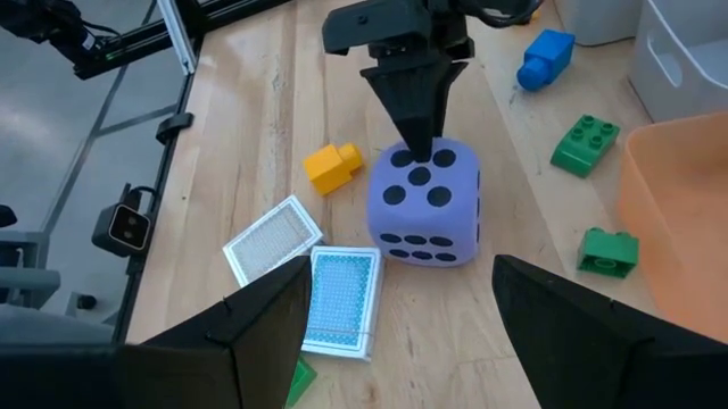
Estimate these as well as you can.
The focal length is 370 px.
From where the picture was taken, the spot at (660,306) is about 0.25m away.
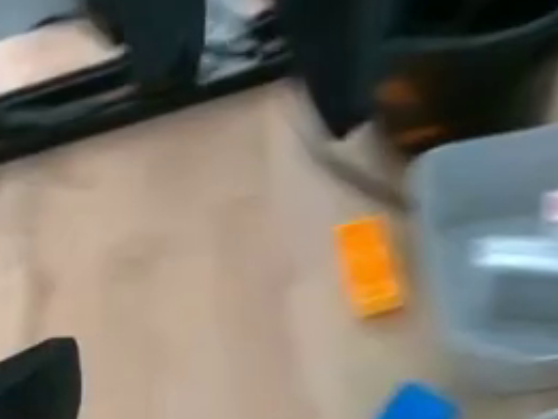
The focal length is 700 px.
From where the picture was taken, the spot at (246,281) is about 0.50m away.
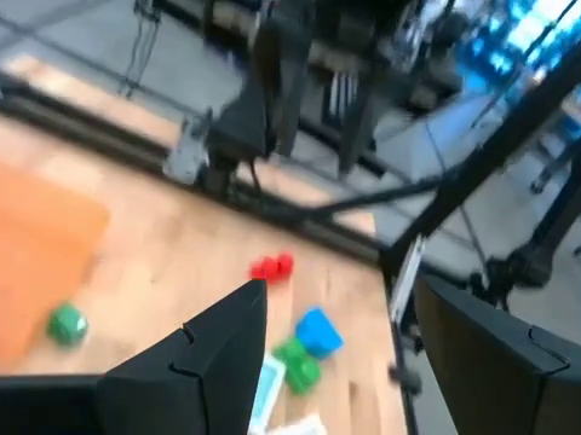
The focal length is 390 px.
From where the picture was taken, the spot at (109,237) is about 0.52m away.
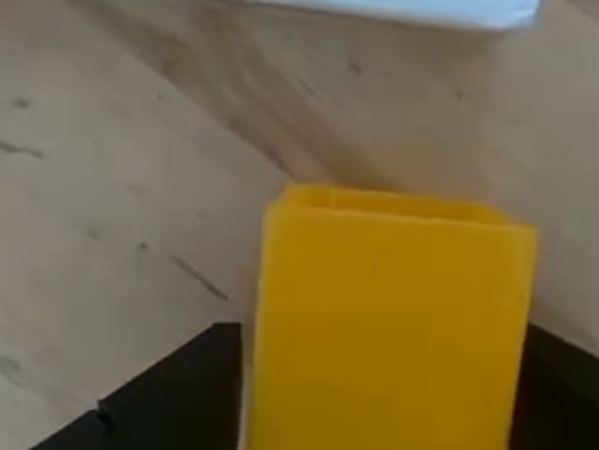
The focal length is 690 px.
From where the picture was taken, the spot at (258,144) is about 0.11m away.
